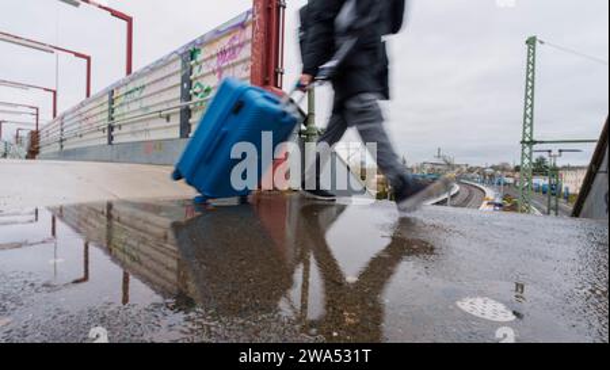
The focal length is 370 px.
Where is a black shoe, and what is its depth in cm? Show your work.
Location: (418, 191)
Edge pixels: (396, 199), (452, 182)
Apparent span = sqrt((452 - 396)**2 + (199 - 182)**2) = 59 px
Real span ~ 30.4 cm
Distance from the camera = focal length * real span / apparent span = 370 * 30.4 / 59 = 190.6 cm
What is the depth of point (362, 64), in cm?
190.1
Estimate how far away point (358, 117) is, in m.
1.936
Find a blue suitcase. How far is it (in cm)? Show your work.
Location: (229, 130)
Edge pixels: (190, 185), (270, 92)
Apparent span = sqrt((270 - 190)**2 + (185 - 92)**2) = 123 px
Real span ~ 71.4 cm
Distance from the camera = focal length * real span / apparent span = 370 * 71.4 / 123 = 214.8 cm
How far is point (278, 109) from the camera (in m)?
2.092
